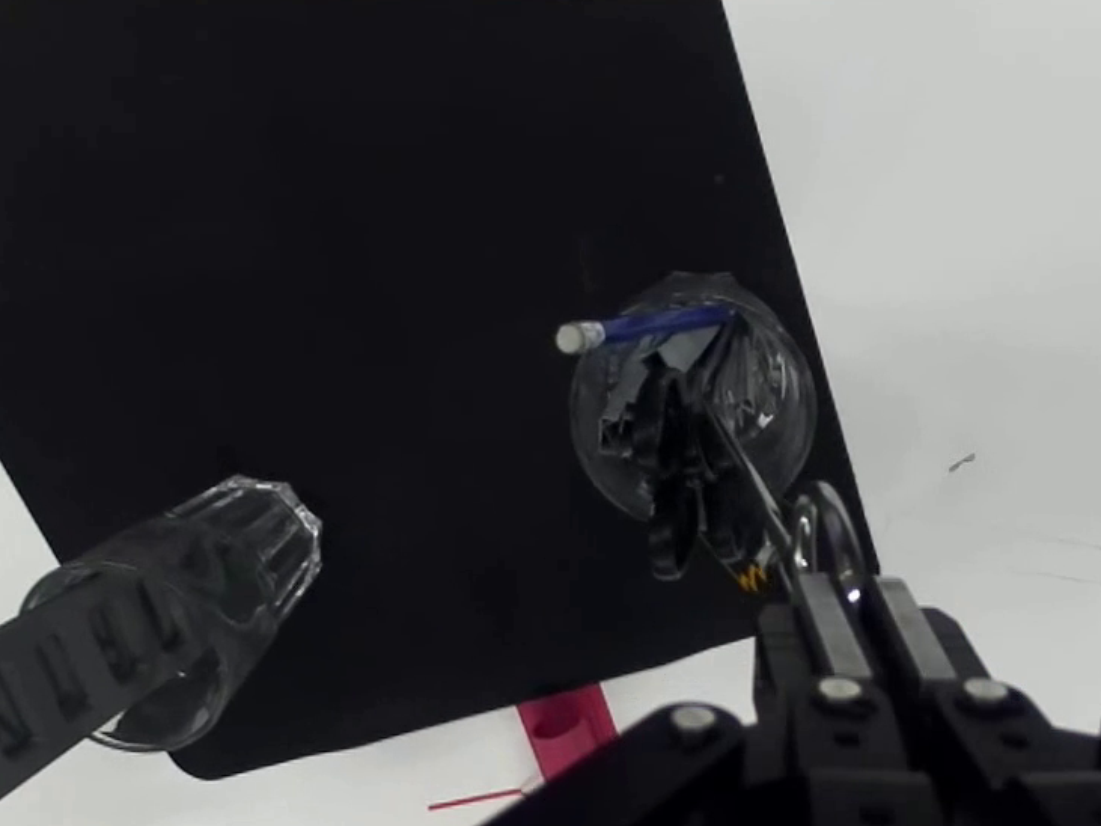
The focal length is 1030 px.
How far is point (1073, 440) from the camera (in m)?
0.445
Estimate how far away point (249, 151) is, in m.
0.423
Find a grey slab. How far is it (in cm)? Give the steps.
Position in the image: (41, 691)
Opposite edges: (3, 626), (80, 740)
Size in the image = √((80 - 3)² + (740 - 626)²) = 138 px
Real size ≈ 5.0 cm
Distance = focal length · real size / size in the image = 1030 · 5.0 / 138 = 37.3 cm
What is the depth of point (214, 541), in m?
0.398
